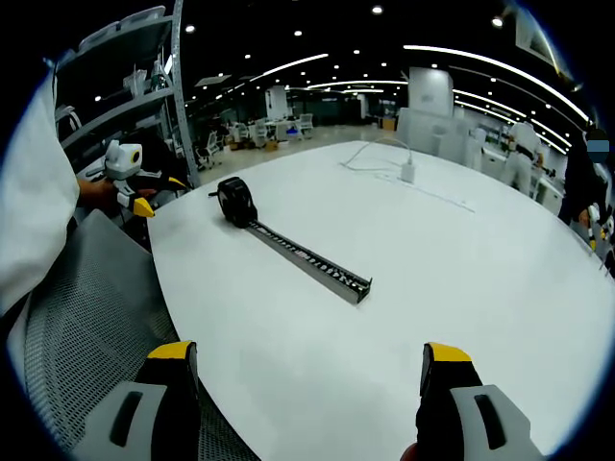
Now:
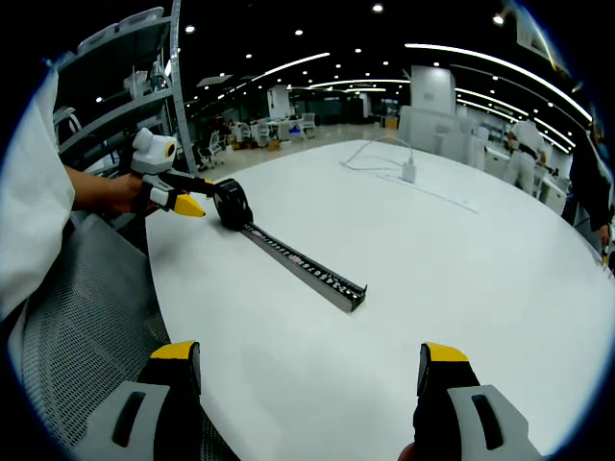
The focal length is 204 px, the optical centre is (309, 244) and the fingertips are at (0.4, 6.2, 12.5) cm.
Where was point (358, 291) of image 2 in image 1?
[363, 283]
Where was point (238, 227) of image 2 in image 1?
[243, 224]
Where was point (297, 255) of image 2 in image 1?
[303, 251]
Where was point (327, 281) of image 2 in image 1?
[333, 275]
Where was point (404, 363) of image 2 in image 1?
[405, 363]
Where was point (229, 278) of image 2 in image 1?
[235, 272]
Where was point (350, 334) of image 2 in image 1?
[354, 328]
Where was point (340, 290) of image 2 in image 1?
[346, 283]
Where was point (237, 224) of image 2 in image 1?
[242, 221]
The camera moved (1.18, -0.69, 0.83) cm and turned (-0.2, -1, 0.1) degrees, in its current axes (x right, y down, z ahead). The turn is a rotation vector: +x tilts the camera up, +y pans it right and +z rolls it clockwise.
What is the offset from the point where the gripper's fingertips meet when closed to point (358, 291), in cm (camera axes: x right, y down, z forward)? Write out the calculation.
In image 1: (363, 283)
Lens distortion: small
With the camera's turn undone = (363, 283) rotated by (0.2, 1, -0.1) degrees = (367, 282)
Parallax in x = 367 - 358 = 9 px, too small to triangulate
Depth by eye ≈ 20.8 cm
Right of the camera ≈ 5.1 cm
Down from the camera ≈ 5.0 cm
From the fingertips = (right, down, depth) - fingertips = (5.1, 5.0, 20.8) - (0.4, 6.2, 12.5) = (4.7, -1.2, 8.3) cm
Between the fingers? no
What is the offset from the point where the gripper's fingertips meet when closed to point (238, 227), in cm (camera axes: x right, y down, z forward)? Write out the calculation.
In image 1: (243, 224)
Lens distortion: small
With the camera's turn undone = (243, 224) rotated by (0.2, 1, -0.1) degrees = (247, 224)
Parallax in x = 247 - 238 = 9 px, too small to triangulate
Depth by eye ≈ 34.0 cm
Right of the camera ≈ -12.3 cm
Down from the camera ≈ -3.0 cm
From the fingertips = (right, down, depth) - fingertips = (-12.3, -3.0, 34.0) - (0.4, 6.2, 12.5) = (-12.7, -9.2, 21.5) cm
Between the fingers? no
